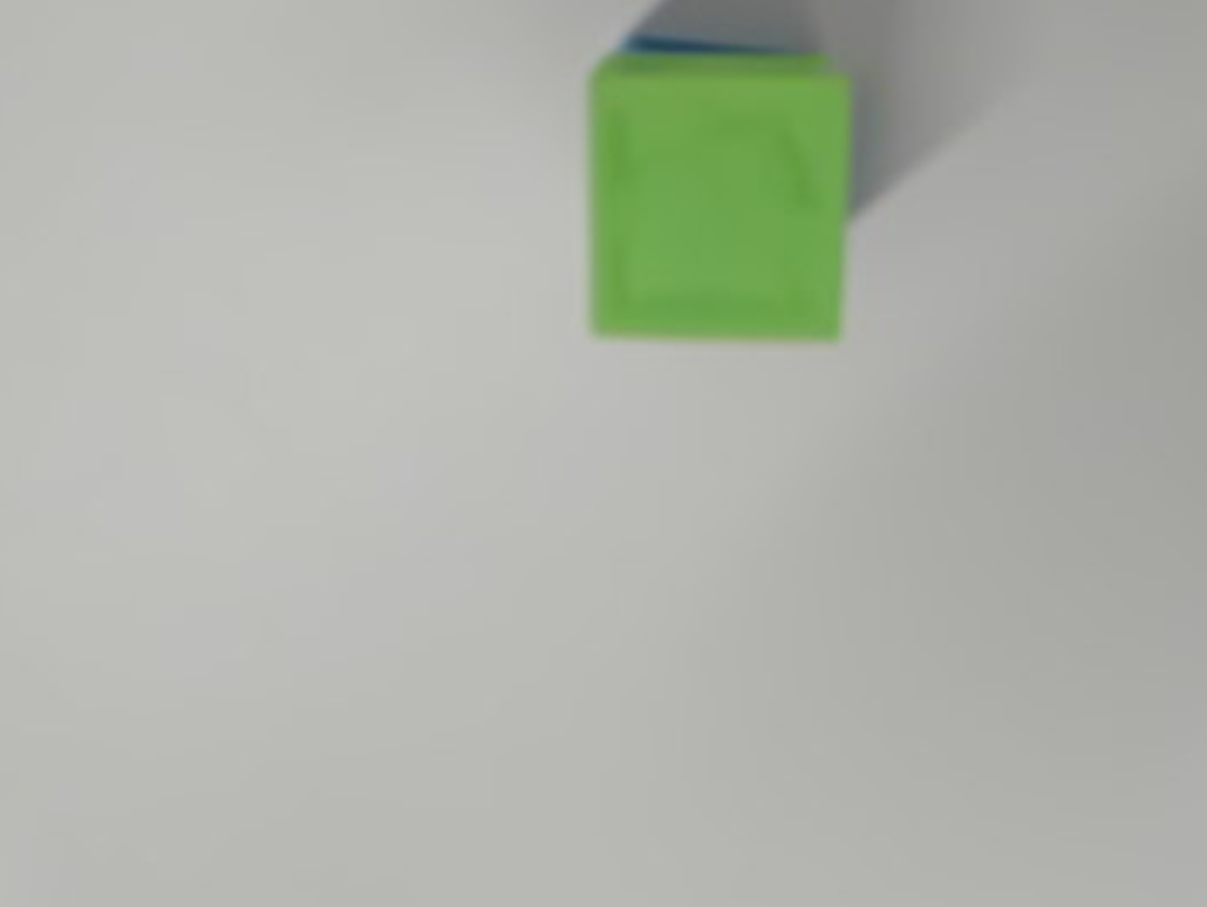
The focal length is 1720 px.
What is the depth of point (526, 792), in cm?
51.3
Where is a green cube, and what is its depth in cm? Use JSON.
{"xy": [717, 144], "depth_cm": 35.3}
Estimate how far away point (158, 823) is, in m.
0.516
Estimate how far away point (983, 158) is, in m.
0.455
